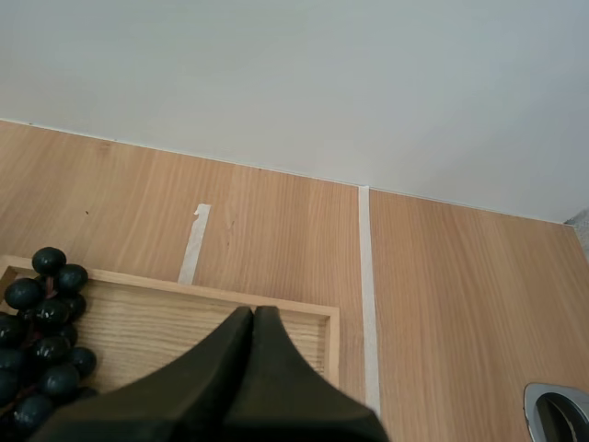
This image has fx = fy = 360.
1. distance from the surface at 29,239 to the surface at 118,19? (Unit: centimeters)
Roughly 19.3 cm in a straight line.
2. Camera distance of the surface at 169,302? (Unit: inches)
11.2 in or so.
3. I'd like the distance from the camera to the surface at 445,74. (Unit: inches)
11.1 in or so.
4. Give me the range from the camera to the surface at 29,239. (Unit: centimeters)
It's 29.9 cm away.
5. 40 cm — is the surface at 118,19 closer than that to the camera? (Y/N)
Y.
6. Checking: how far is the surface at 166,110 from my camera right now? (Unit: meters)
I'd say 0.333 m.
